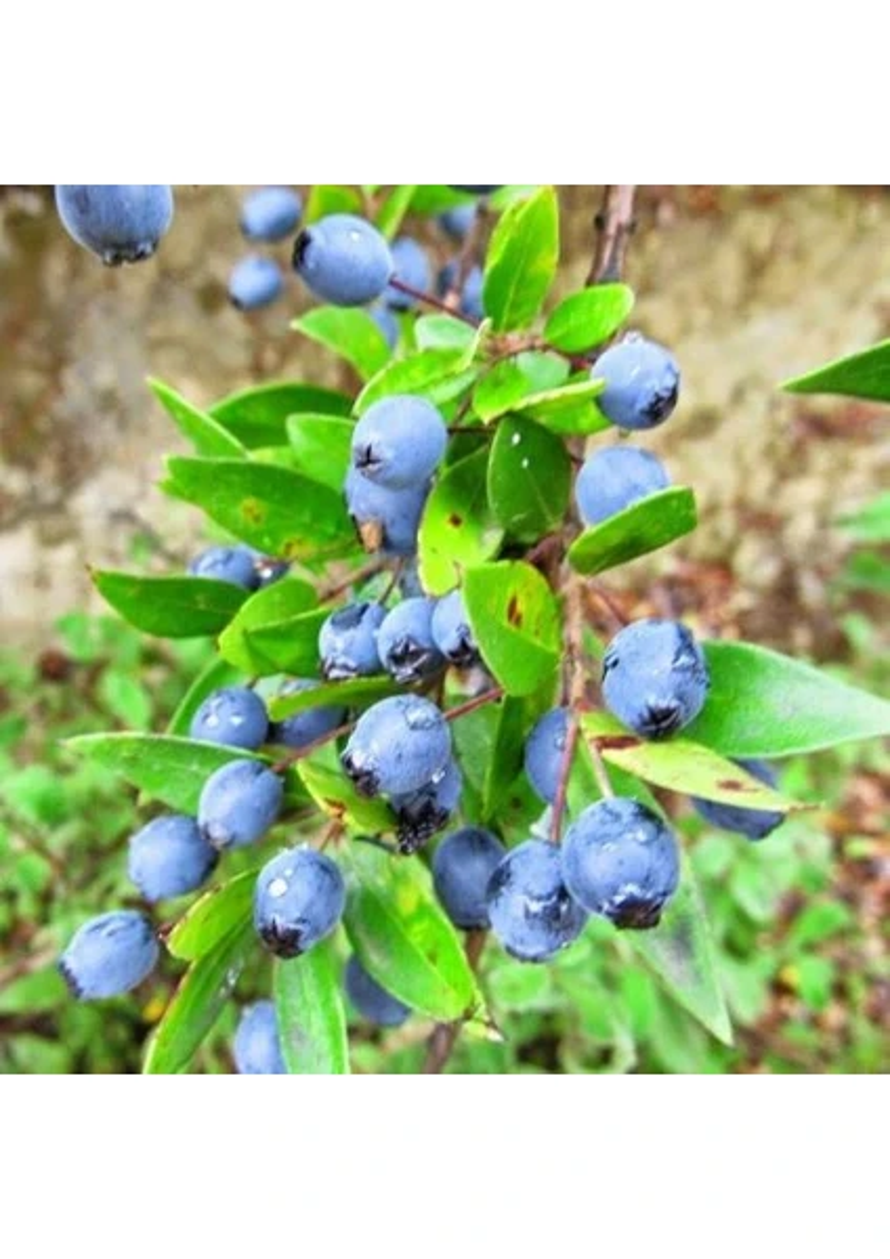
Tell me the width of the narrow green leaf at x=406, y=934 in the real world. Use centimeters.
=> 0.8 cm or so.
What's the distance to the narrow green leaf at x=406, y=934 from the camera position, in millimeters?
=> About 197 mm.
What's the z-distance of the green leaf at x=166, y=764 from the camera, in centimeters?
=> I'd say 20.1 cm.
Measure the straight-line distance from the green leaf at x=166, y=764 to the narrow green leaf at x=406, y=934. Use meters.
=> Just about 0.027 m.
